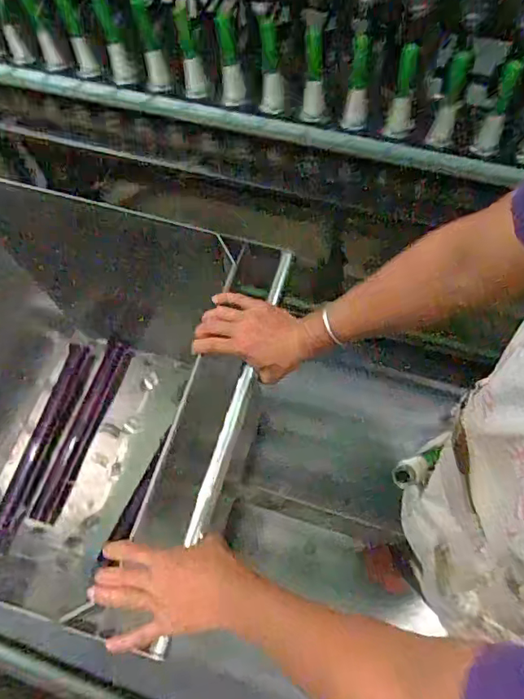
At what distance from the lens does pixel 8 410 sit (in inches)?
52.61

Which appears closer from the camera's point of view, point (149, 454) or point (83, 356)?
point (149, 454)

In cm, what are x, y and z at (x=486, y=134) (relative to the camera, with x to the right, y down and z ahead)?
(33.5, -32.1, 73.4)

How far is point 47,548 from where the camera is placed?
46.96 inches

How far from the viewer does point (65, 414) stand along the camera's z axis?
1373mm

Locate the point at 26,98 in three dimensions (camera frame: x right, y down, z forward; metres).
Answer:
(-0.476, -0.511, 1.043)

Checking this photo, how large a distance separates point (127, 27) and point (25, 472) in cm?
103.1

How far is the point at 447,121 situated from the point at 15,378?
44.95 inches

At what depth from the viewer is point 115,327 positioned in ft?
4.447

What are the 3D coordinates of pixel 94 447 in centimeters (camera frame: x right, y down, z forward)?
(-41.6, 24.3, 134.3)

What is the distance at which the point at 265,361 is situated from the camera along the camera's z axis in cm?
63.2

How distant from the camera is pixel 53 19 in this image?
36.67 inches

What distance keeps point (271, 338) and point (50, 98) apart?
778 millimetres

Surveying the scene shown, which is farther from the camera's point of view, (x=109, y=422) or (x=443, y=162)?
(x=109, y=422)

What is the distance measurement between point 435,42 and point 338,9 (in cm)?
14.4

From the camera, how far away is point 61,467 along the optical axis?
52.27 inches

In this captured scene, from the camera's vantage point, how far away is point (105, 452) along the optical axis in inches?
52.83

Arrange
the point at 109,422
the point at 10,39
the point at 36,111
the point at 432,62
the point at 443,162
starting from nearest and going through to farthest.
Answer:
the point at 432,62
the point at 443,162
the point at 10,39
the point at 36,111
the point at 109,422

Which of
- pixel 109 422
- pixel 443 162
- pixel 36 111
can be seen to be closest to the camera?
pixel 443 162

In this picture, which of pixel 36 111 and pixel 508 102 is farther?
pixel 36 111

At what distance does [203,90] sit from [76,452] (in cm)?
91.8

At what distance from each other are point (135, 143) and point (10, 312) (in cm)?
51.8

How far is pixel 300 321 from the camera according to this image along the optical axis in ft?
2.081
